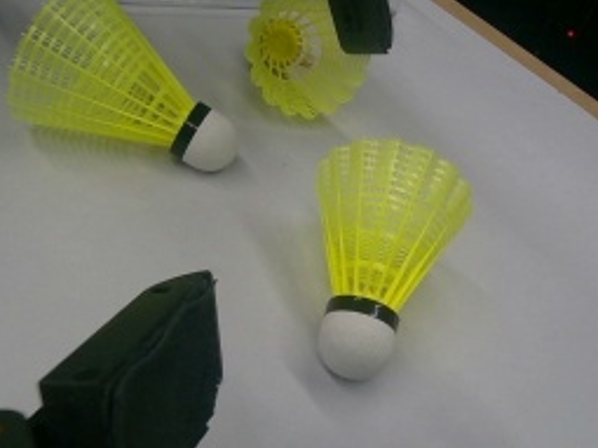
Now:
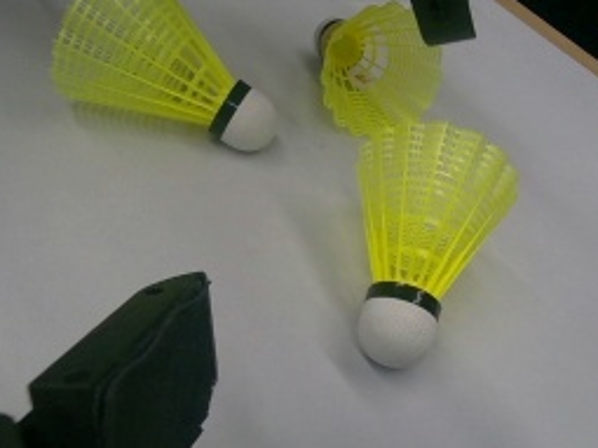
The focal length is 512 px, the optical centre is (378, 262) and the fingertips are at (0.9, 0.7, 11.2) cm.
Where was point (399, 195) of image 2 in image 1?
[355, 211]
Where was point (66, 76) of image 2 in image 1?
[24, 101]
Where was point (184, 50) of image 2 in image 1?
[142, 74]
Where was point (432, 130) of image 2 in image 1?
[385, 146]
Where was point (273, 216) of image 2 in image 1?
[235, 234]
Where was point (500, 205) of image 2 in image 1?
[454, 218]
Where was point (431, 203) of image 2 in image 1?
[386, 218]
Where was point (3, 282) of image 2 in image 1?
out of view
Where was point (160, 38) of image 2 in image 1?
[118, 63]
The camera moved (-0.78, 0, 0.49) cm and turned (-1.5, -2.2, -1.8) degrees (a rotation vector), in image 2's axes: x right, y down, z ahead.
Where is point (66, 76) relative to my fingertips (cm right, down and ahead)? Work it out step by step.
In image 1: (24, 101)
Lens distortion: small, but the point shifts too little to triangulate reliably
Depth by eye ≈ 18.8 cm
Right of the camera ≈ -11.6 cm
Down from the camera ≈ -6.9 cm
Offset = (right, down, depth) - fingertips = (-11.6, -6.9, 18.8) - (0.9, 0.7, 11.2) = (-12.5, -7.6, 7.6) cm
Would closing now pinch that exact spot? no
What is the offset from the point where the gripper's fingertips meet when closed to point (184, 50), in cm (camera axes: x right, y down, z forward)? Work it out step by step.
In image 1: (142, 74)
Lens distortion: small
With the camera's turn undone = (142, 74) rotated by (1.5, 2.2, 1.8) degrees = (169, 55)
Shift in x = 169 - 184 = -15 px
Pixels from centre = 169 - 378 = -209 px
Depth = (focal length · move right - pixels from centre · move ahead) / shift = (512 · (-0.78) - (-209) · 0.49) / (-15) = (-399.36 - (-102.41)) / (-15) = -296.95 / (-15) = 19.8 cm
Right of the camera = (x - centre x) · depth / focal length = (184 - 378) · 19.8 / 512 = -7.5 cm
Down from the camera = (y - centre y) · depth / focal length = (50 - 262) · 19.8 / 512 = -8.2 cm
Offset = (right, down, depth) - fingertips = (-7.5, -8.2, 19.8) - (0.9, 0.7, 11.2) = (-8.4, -8.9, 8.6) cm
Would closing now pinch that exact spot? no
